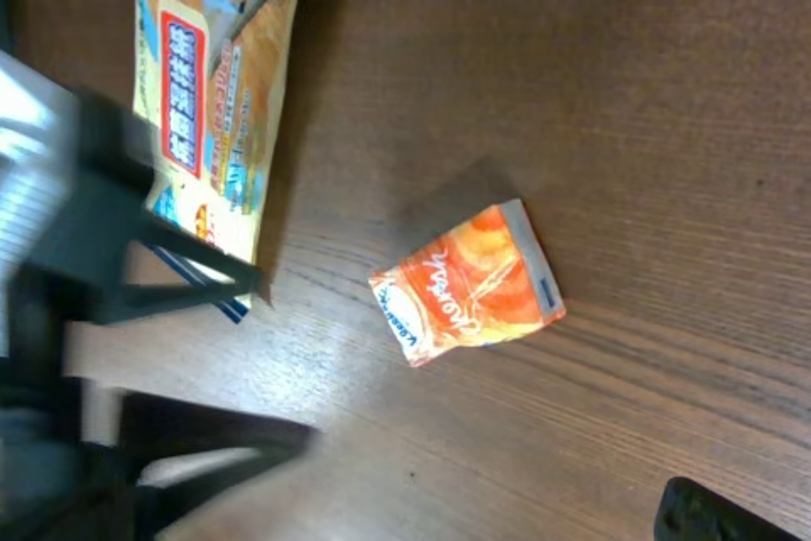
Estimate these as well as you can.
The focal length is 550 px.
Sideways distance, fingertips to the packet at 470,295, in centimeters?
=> 3.1 right
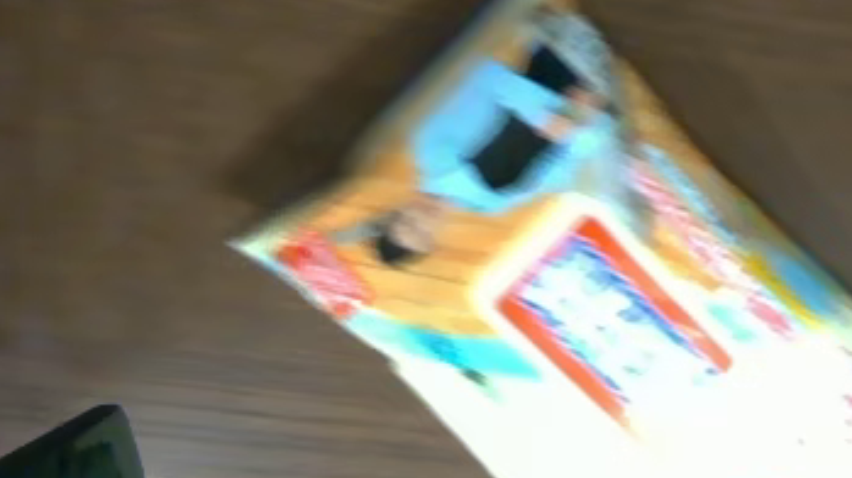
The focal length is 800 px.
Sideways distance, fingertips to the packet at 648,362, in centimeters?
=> 3.7 right
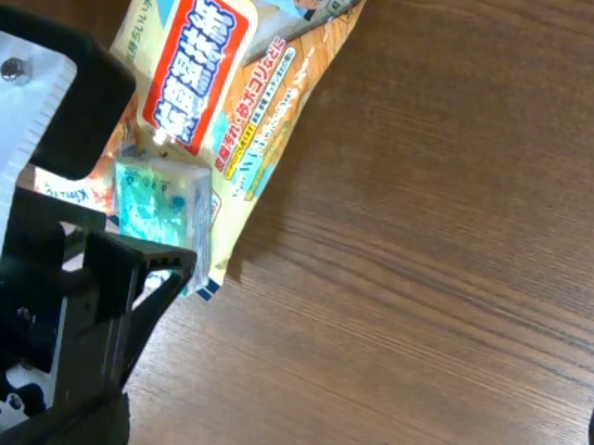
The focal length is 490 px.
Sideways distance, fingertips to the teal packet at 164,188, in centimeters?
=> 10.4 left
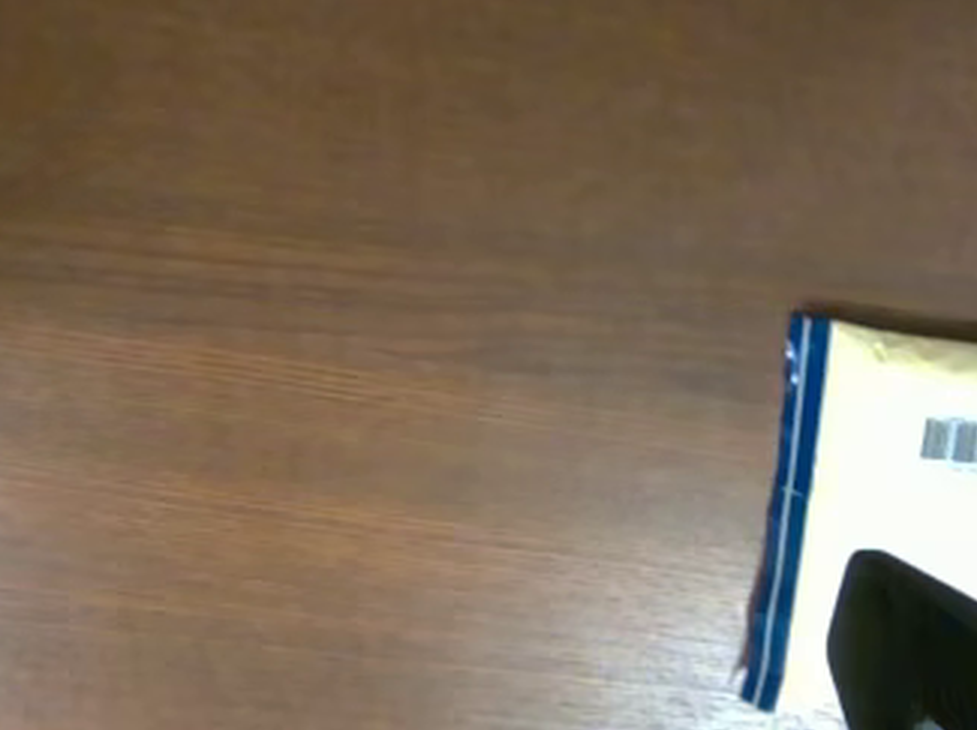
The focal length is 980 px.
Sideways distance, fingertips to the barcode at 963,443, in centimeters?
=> 19.4 right
